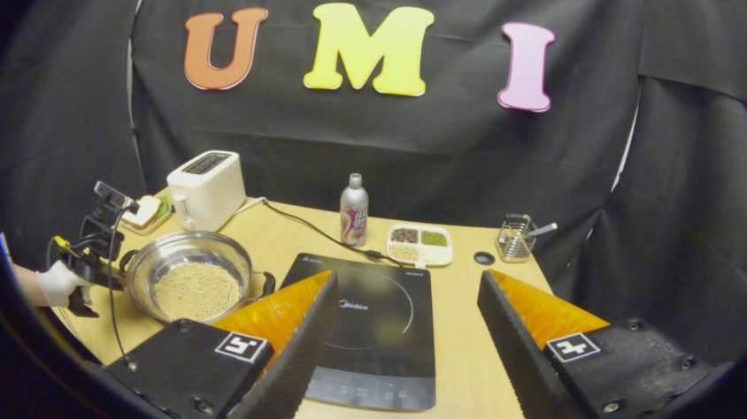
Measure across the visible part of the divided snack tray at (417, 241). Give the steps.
Physical span ≈ 15.8 cm
Opposite edges: (388, 241), (451, 248)
Span in the image = √((451 − 388)² + (248 − 241)²) = 63 px
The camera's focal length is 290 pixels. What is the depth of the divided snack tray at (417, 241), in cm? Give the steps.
Distance = focal length × physical span / span in the image = 290 × 15.8 / 63 = 72.7 cm
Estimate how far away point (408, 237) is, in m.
0.71
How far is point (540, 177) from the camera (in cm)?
85.9
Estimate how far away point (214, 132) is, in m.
0.83
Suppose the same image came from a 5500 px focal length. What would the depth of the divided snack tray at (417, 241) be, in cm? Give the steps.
Distance = focal length × physical span / span in the image = 5500 × 15.8 / 63 = 1379.4 cm
